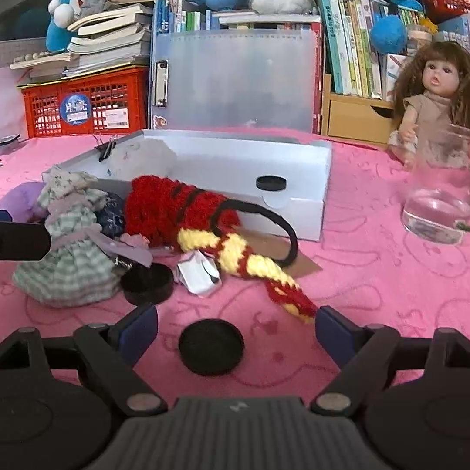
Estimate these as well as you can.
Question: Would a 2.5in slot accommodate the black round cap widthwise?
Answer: yes

